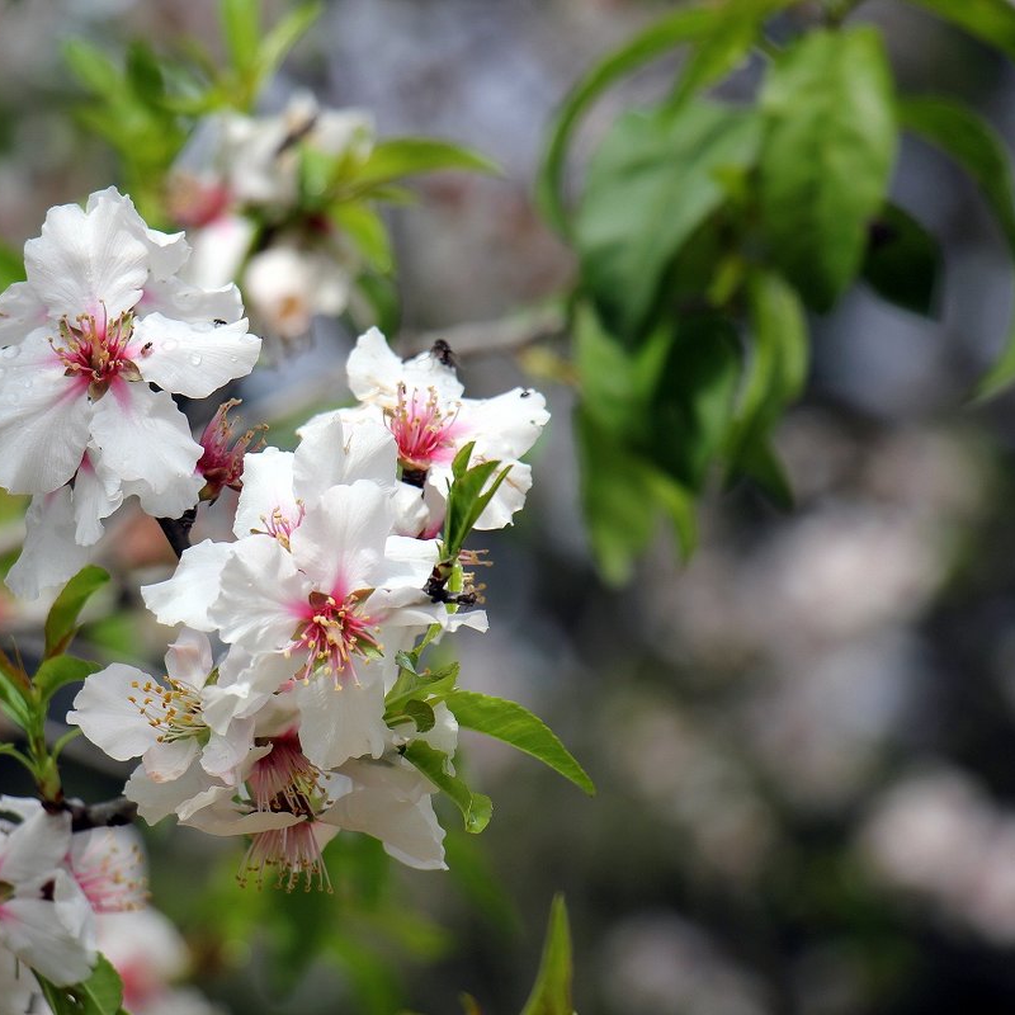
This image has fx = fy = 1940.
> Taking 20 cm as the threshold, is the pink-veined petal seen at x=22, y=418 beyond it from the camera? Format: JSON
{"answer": true}
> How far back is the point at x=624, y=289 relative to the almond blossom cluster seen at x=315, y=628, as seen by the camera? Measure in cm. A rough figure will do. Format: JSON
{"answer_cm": 11}
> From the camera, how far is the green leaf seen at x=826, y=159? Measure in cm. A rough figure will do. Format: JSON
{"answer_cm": 34}
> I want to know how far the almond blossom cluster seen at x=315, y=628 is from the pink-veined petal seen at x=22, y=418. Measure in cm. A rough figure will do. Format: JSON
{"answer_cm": 5}
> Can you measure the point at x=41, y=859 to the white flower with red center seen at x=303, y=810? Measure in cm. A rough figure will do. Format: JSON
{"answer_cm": 4}
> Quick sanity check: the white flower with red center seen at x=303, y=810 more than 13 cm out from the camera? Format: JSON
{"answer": true}
